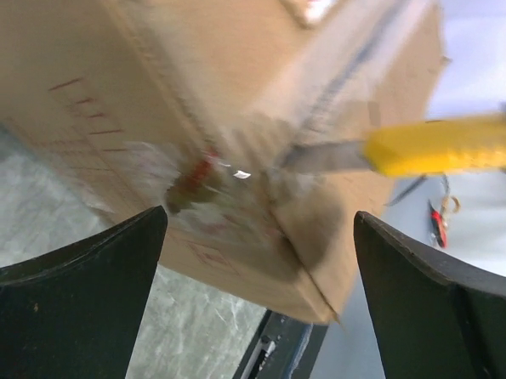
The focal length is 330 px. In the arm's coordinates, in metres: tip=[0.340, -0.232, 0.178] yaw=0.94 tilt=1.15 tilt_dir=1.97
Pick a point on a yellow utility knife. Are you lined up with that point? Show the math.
Yellow utility knife: pixel (477, 141)
Spot straight below the gripper: (257, 216)
Offset right in the image ≈ 0.001 m
Offset up in the image ≈ 0.028 m
Image right, in the arm's axes = (cos(yaw), sin(yaw)) = (cos(0.94), sin(0.94)) = (0.590, 0.808)
Image up, in the arm's axes = (-sin(yaw), cos(yaw)) = (-0.808, 0.590)
Move = offset right × image right + offset up × image up = 0.001 × (0.590, 0.808) + 0.028 × (-0.808, 0.590) = (-0.022, 0.017) m
Goal = tip + move = (0.340, -0.232) + (-0.022, 0.017) = (0.318, -0.215) m
Length of the move = √((-0.022)² + 0.017²) = 0.028 m
Lined up (within 0.02 m)? 0.028 ≥ 0.02, so no
